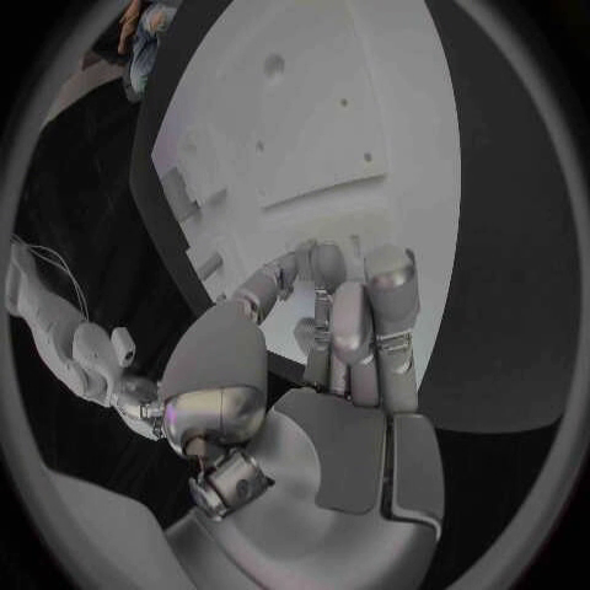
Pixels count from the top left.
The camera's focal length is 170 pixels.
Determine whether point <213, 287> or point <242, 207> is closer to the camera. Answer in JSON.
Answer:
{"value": "point <242, 207>"}
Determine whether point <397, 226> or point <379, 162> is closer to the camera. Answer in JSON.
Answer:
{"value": "point <379, 162>"}
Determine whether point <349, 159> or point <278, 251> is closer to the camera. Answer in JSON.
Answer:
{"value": "point <349, 159>"}
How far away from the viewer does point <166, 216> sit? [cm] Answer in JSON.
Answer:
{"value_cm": 28.5}
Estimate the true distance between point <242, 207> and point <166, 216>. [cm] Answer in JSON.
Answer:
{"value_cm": 27.1}
